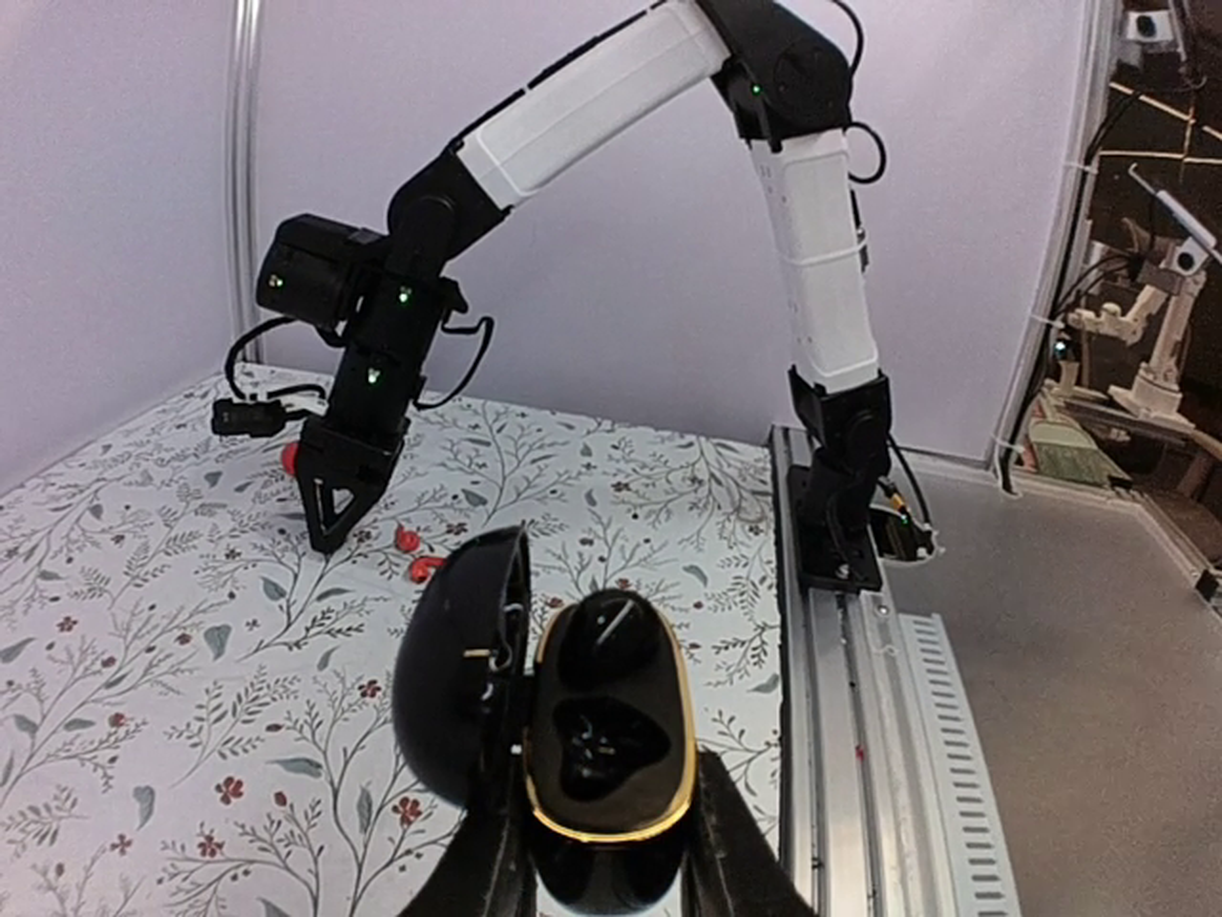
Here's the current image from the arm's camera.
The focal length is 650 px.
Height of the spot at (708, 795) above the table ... 22.0 centimeters
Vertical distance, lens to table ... 29.1 centimeters
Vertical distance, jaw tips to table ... 20.3 centimeters
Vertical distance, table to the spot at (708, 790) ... 22.0 centimeters
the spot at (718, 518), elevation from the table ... 0.0 centimeters
